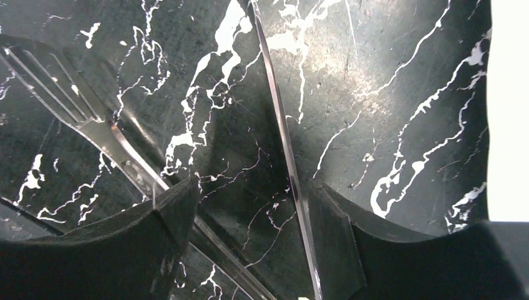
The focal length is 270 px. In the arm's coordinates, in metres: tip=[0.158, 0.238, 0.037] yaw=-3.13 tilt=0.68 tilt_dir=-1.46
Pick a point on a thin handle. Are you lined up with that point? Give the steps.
Thin handle: at (284, 134)
Spot straight below the gripper: (255, 172)
Offset right in the image ≈ 0.018 m
Offset up in the image ≈ 0.025 m
Image right, in the arm's axes = (cos(yaw), sin(yaw)) = (cos(-3.13), sin(-3.13)) = (-1.000, -0.012)
Image up, in the arm's axes = (-sin(yaw), cos(yaw)) = (0.012, -1.000)
Move = offset right * image right + offset up * image up = 0.018 * (-1.000, -0.012) + 0.025 * (0.012, -1.000) = (-0.018, -0.025) m
Target = tip + move = (0.158, 0.238) + (-0.018, -0.025) = (0.140, 0.213) m
Length of the move = sqrt((-0.018)^2 + (-0.025)^2) = 0.031 m
Lined up (within 0.02 m)? 0.031 >= 0.02, so no
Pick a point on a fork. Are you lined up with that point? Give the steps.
Fork: at (94, 125)
Spot straight below the gripper: (255, 172)
Offset right in the image ≈ -0.103 m
Offset up in the image ≈ 0.030 m
Image right, in the arm's axes = (cos(yaw), sin(yaw)) = (cos(-3.13), sin(-3.13)) = (-1.000, -0.012)
Image up, in the arm's axes = (-sin(yaw), cos(yaw)) = (0.012, -1.000)
Move = offset right * image right + offset up * image up = -0.103 * (-1.000, -0.012) + 0.030 * (0.012, -1.000) = (0.103, -0.029) m
Target = tip + move = (0.158, 0.238) + (0.103, -0.029) = (0.261, 0.209) m
Length of the move = sqrt(0.103^2 + (-0.029)^2) = 0.107 m
Lined up (within 0.02 m)? 0.107 >= 0.02, so no
